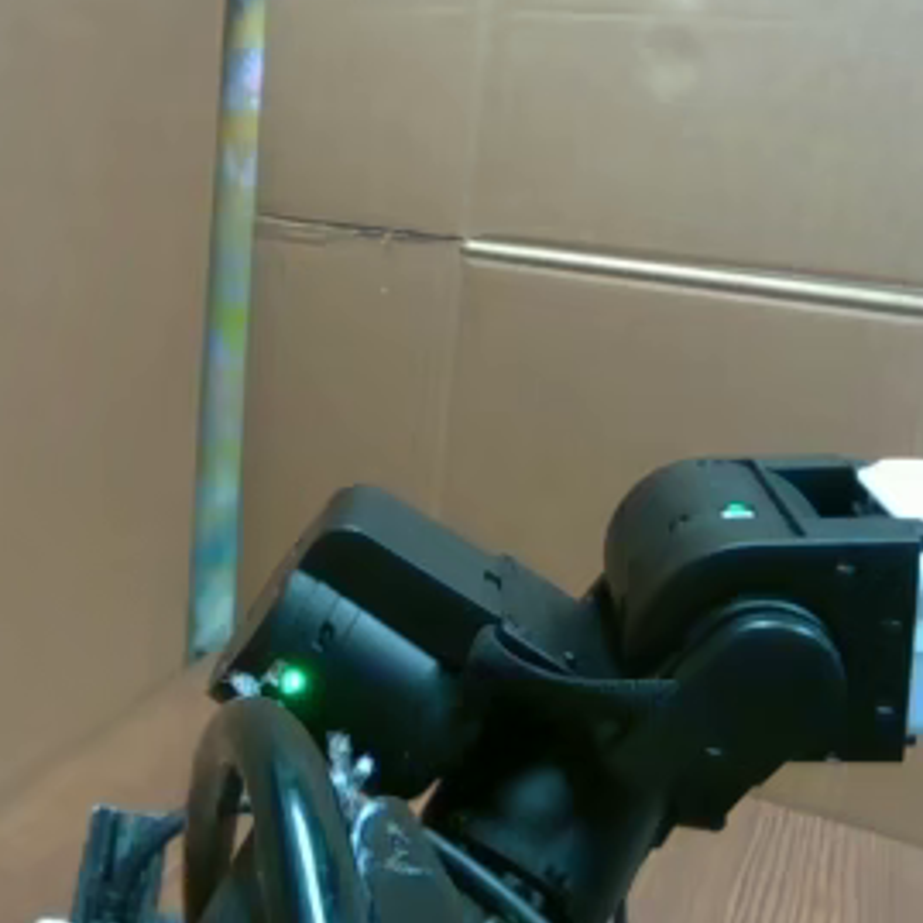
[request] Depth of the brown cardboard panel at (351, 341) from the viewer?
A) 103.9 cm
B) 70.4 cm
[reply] A) 103.9 cm
